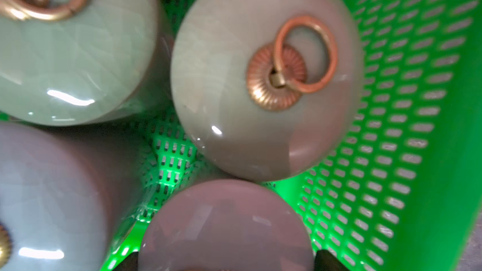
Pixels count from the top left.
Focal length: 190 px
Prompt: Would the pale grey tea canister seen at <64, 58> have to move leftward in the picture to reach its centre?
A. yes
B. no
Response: B. no

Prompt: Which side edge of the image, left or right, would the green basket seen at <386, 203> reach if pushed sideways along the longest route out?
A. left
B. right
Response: A. left

